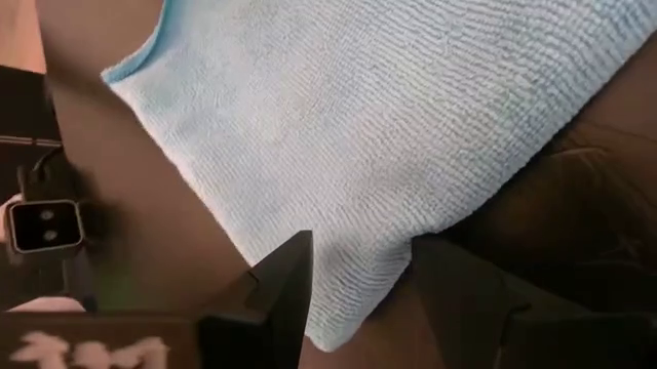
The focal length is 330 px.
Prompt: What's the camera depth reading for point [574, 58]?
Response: About 7.8 centimetres.

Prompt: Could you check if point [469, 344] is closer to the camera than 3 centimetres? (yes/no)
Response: No.

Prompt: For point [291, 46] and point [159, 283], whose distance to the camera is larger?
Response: Point [159, 283].

